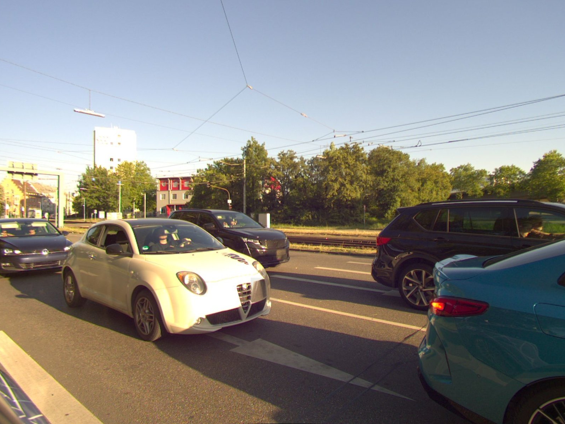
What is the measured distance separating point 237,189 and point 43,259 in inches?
2171

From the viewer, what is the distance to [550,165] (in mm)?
71141

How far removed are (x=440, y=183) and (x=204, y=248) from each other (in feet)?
201

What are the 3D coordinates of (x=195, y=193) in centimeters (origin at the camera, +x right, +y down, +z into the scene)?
(-1702, -355, 6887)

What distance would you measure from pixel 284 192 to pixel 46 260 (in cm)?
4768

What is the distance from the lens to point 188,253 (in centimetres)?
463

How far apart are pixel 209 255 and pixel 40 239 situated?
702 cm

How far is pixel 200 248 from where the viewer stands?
4.97 metres

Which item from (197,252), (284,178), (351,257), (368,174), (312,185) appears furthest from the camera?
(312,185)

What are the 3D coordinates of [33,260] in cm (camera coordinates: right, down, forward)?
(-612, 115, 871)

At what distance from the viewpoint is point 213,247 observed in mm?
5108

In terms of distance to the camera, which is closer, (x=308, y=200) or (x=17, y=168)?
(x=17, y=168)

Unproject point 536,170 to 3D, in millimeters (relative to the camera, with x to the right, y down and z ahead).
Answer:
(52531, -8423, 72116)

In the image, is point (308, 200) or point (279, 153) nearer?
point (308, 200)

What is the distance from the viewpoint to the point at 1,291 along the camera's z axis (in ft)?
23.5

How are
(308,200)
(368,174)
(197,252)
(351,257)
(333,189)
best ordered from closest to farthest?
(197,252) < (351,257) < (333,189) < (368,174) < (308,200)

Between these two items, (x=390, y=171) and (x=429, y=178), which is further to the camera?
(x=429, y=178)

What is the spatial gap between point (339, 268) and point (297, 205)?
42.8m

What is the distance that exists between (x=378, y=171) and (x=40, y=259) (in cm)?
4328

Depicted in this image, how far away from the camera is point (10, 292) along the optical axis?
7.17 meters

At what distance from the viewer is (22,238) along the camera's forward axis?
9149mm

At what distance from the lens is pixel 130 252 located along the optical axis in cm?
461

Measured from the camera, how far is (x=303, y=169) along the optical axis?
5884cm
